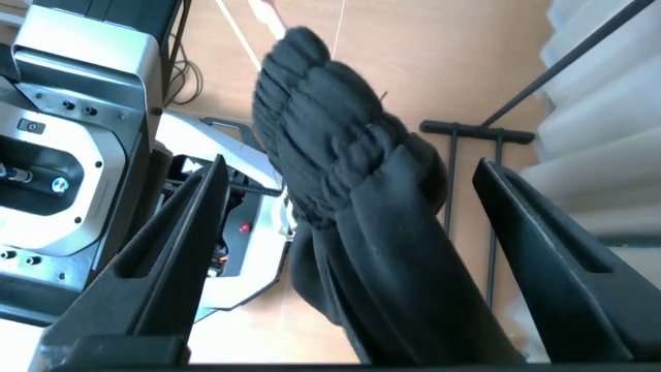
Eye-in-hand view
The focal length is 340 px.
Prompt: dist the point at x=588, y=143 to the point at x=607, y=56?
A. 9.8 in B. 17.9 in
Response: A

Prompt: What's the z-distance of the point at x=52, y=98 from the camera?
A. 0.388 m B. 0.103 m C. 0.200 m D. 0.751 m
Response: A

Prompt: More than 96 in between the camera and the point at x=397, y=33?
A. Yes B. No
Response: B

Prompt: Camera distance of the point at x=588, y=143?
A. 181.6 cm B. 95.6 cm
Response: B

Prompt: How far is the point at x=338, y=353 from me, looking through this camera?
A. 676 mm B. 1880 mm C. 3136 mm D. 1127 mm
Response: D

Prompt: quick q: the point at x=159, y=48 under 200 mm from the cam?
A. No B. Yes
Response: A

